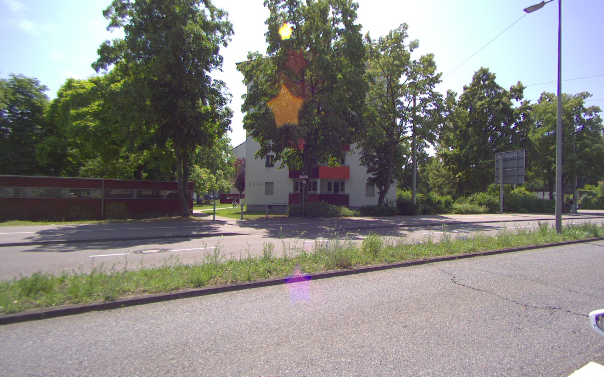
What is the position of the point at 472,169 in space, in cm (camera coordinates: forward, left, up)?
(4364, -2364, 294)

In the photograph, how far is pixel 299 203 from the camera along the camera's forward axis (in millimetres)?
20060

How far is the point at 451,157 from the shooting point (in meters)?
40.3

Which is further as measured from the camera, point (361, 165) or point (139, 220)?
point (361, 165)

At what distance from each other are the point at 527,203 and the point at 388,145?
69.3ft

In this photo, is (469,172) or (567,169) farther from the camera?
(469,172)

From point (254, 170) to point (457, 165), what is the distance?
1051 inches

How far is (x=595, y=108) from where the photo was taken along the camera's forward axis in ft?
122

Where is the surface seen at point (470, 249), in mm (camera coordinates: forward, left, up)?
(7490, -4020, -1362)

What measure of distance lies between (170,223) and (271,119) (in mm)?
9940

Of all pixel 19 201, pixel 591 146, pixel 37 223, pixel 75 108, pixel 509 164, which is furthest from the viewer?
pixel 591 146

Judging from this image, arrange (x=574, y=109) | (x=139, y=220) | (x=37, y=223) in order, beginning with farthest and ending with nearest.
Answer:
(x=574, y=109), (x=139, y=220), (x=37, y=223)

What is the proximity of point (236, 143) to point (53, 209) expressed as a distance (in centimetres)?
5806

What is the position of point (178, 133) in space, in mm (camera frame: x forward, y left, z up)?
(16046, 6521, 2868)

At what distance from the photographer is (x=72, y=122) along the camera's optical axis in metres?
20.6

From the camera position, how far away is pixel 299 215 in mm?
17702

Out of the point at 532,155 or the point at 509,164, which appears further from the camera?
the point at 532,155

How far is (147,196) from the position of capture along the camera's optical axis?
59.8 feet

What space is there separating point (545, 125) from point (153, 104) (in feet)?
142

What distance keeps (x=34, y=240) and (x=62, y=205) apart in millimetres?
10017

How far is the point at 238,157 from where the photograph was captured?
58435 millimetres

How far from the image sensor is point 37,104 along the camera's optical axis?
24513 millimetres

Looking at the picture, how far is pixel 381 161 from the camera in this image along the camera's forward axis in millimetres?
24910
